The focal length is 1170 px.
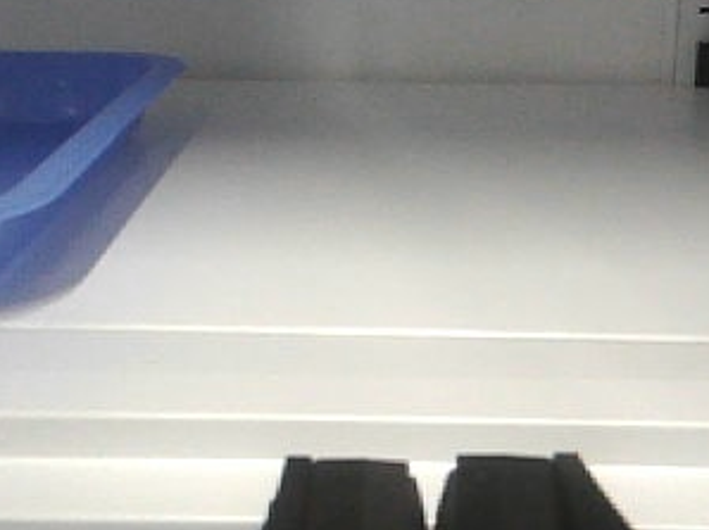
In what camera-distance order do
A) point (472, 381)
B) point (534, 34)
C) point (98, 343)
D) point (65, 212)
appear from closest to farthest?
point (472, 381), point (98, 343), point (65, 212), point (534, 34)

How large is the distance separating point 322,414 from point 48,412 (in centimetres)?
6.0

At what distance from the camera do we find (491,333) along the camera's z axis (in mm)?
312

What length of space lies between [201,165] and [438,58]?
21.2 cm

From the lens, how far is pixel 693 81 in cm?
63.1

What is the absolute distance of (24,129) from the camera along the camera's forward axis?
52.7 centimetres

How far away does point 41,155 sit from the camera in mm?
486

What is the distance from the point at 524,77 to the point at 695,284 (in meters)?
0.321

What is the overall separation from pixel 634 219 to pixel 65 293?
0.190 m

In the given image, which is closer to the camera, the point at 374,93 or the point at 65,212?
the point at 65,212

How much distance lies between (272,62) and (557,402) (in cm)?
42.2

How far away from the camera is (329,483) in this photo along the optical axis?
111mm

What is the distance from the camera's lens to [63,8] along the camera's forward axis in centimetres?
65.7

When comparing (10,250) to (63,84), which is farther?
(63,84)

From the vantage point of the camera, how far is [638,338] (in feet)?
1.006

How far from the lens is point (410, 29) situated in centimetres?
64.5

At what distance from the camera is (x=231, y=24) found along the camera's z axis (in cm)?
65.2

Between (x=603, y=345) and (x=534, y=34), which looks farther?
(x=534, y=34)

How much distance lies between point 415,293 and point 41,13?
1.303 feet

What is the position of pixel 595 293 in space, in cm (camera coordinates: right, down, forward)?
(7.0, 0.8, 33.8)

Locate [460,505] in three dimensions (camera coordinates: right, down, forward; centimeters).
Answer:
(1.0, 2.2, 10.6)

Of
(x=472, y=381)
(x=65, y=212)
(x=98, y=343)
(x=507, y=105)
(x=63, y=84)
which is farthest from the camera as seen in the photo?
(x=507, y=105)

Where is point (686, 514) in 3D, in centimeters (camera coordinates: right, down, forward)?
(6.7, 5.0, 23.6)
